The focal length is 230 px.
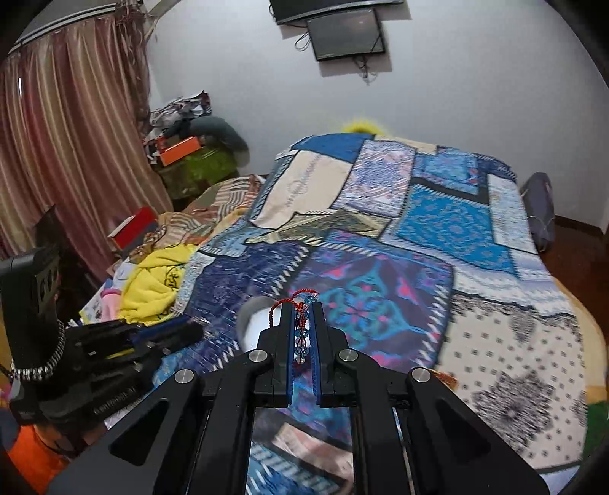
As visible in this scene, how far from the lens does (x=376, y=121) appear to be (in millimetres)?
1131

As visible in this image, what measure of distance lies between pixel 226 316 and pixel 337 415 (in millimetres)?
185

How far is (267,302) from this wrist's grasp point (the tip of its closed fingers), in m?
0.141

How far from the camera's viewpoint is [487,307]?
196mm

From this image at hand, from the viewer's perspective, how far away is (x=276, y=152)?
5.075 feet

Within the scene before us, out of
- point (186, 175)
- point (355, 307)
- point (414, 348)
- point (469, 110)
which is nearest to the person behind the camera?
point (414, 348)

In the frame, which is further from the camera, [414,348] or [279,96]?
[279,96]

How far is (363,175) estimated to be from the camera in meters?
0.582

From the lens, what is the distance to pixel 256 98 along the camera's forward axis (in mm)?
1305

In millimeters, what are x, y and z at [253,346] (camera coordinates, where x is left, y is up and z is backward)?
(44, -97, -226)

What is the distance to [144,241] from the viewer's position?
849mm

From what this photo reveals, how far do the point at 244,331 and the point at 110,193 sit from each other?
1.756 m

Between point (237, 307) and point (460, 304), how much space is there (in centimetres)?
27.7

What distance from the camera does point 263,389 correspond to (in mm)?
66

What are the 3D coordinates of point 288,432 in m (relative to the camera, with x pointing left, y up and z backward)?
(0.008, -0.164, -0.168)

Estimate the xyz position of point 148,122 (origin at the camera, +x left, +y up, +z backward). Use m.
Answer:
(1.295, 1.137, -1.524)

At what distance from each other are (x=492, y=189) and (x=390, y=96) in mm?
879

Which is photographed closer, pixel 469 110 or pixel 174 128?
pixel 469 110

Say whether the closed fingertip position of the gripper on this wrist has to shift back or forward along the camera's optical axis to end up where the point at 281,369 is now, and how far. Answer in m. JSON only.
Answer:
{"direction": "back", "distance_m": 0.055}

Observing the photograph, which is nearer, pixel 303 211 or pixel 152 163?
pixel 303 211

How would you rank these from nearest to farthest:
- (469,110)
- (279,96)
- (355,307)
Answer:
(355,307) → (469,110) → (279,96)

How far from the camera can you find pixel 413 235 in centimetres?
37.1

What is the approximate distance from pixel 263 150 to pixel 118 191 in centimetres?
114.7

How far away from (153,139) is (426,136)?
1.847 meters

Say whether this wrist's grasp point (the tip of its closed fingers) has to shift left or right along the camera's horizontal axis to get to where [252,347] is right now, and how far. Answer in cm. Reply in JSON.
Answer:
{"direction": "left", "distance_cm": 4.6}

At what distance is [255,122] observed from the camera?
1.436 metres

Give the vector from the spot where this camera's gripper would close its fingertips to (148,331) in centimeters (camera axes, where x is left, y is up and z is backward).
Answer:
(11.3, -2.4, -1.6)
